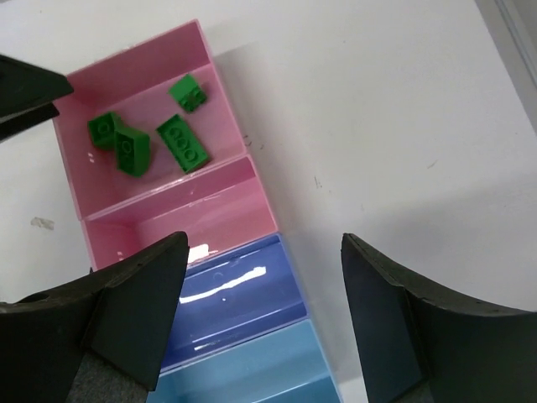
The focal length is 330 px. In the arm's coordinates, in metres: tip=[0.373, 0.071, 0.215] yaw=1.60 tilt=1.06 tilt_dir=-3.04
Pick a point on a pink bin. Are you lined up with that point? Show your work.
Pink bin: pixel (216, 203)
Going straight down, the gripper lands at: (297, 251)
Gap right in the image ~ -0.087 m
Gap up in the image ~ 0.052 m
Image right, in the arm's axes = (cos(yaw), sin(yaw)) = (cos(1.60), sin(1.60)) = (-0.029, 1.000)
Image up, in the arm's axes = (-sin(yaw), cos(yaw)) = (-1.000, -0.029)
Move = gap right * image right + gap up * image up = -0.087 * (-0.029, 1.000) + 0.052 * (-1.000, -0.029) = (-0.049, -0.089) m
New position = tip + move = (0.373, 0.071) + (-0.049, -0.089) = (0.324, -0.018) m
Length of the move = sqrt((-0.049)**2 + (-0.089)**2) = 0.102 m
Lined up (within 0.02 m)? 0.102 >= 0.02, so no
